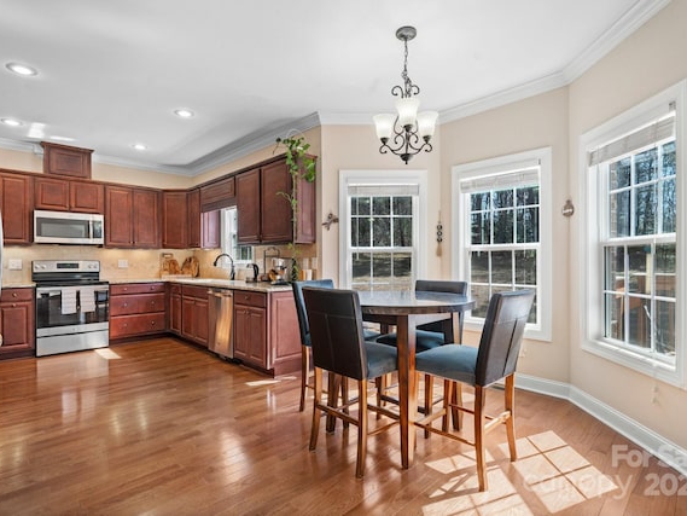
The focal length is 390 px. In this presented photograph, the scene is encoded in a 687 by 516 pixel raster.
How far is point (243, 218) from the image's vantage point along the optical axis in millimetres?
4816

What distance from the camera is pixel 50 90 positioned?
3.57 m

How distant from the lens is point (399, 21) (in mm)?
2521

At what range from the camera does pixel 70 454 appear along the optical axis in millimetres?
2340

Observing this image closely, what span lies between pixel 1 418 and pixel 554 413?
13.5 ft

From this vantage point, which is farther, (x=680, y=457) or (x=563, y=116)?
(x=563, y=116)

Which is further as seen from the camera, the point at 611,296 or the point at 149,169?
the point at 149,169

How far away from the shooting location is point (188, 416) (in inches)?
114

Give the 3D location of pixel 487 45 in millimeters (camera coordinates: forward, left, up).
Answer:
(2804, -1050, 1550)

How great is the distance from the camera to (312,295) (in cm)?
225

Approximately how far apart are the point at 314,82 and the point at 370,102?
0.64 meters

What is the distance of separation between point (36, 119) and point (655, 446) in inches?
243

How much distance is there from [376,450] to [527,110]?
3.09 metres

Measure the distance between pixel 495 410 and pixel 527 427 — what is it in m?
0.30

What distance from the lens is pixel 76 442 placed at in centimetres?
249

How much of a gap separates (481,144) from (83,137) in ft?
15.5

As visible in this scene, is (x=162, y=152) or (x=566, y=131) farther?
(x=162, y=152)

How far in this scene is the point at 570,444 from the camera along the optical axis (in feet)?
7.90

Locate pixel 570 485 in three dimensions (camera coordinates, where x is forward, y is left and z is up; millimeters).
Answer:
(1973, -1170, -1169)

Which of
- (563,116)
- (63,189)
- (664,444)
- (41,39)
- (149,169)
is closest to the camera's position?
(664,444)

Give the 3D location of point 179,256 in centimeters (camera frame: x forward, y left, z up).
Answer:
(650, 273, 2)

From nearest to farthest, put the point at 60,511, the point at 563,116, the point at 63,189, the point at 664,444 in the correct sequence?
the point at 60,511 < the point at 664,444 < the point at 563,116 < the point at 63,189

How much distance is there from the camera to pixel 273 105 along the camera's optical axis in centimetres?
394
